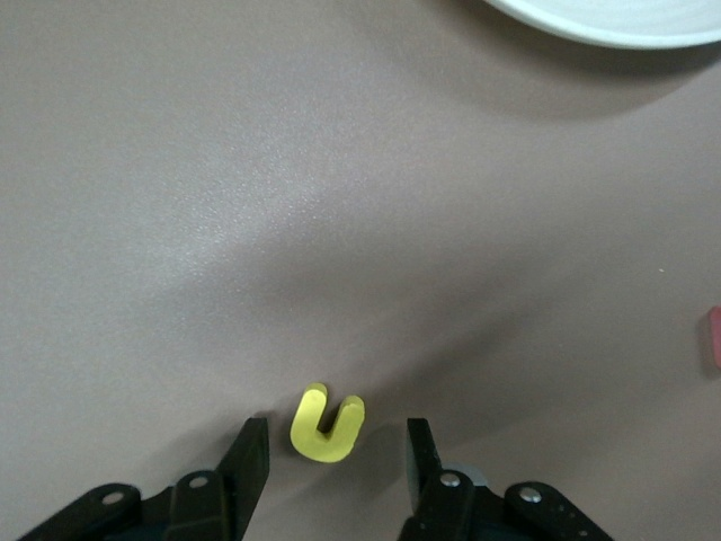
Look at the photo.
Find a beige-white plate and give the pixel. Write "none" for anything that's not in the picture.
(x=630, y=18)
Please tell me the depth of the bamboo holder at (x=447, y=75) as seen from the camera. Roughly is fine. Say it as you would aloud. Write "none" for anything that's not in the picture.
none
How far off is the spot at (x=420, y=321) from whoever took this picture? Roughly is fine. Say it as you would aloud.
Sixteen centimetres
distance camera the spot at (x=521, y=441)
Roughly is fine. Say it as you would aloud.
Seventeen centimetres
